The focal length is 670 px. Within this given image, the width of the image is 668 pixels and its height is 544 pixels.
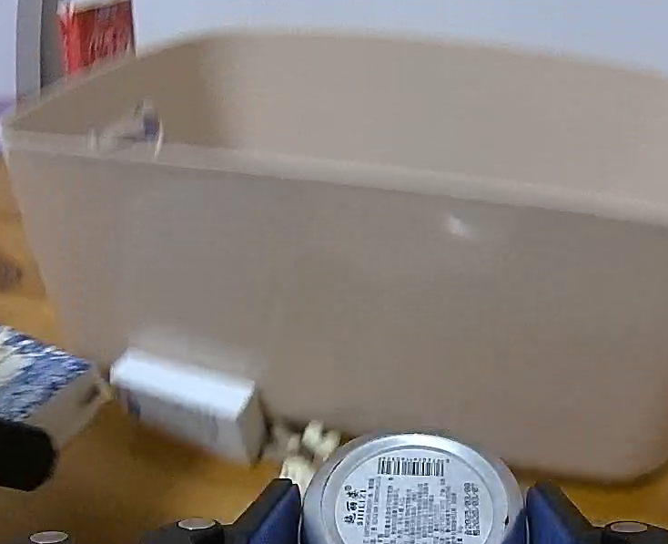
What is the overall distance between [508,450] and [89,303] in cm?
17.1

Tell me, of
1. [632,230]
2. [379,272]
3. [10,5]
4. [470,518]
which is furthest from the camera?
[10,5]

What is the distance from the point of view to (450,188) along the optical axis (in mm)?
176

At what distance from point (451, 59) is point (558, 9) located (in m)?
0.291

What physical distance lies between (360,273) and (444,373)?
44 millimetres

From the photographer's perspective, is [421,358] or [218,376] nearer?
[421,358]

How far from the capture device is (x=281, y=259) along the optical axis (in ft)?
0.683

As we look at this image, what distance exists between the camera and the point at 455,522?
0.122 meters

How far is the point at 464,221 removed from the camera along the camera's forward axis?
17.9cm

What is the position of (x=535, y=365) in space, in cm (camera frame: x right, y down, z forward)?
(6.2, 2.8, 20.1)

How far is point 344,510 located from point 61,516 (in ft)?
0.498

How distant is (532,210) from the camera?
0.562ft

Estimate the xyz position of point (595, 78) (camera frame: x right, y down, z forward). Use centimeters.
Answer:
(13.5, -10.5, 33.0)

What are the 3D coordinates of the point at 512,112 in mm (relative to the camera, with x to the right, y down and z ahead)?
(95, -88, 354)

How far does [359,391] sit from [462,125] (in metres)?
0.194

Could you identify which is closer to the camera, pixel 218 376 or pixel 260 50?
pixel 218 376

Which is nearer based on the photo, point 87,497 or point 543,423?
point 543,423

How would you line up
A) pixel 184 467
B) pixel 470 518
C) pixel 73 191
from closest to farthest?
pixel 470 518
pixel 73 191
pixel 184 467

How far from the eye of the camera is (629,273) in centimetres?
17.3

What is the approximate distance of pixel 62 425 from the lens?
18.7 centimetres

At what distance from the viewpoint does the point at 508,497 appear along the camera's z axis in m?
0.125

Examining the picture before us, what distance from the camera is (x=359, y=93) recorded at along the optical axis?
38.0 cm

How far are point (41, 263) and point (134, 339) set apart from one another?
53 mm
